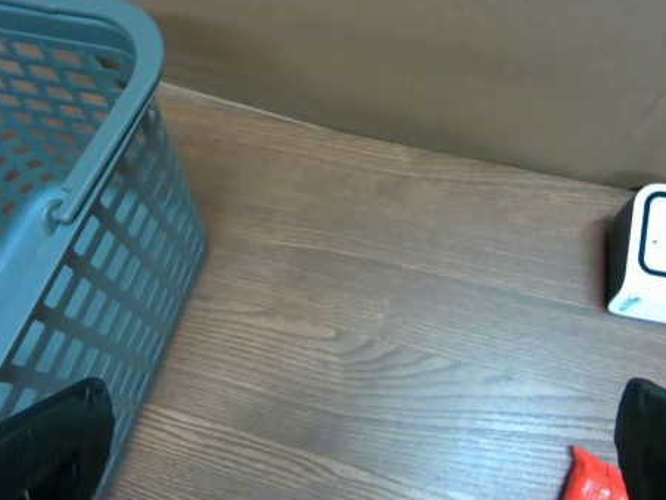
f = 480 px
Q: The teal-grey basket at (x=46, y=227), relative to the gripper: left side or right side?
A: Left
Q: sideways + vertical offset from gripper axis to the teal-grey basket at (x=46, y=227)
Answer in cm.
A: Left: 18.1 cm; down: 4.5 cm
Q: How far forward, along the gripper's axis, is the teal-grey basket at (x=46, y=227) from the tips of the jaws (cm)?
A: 17.9 cm
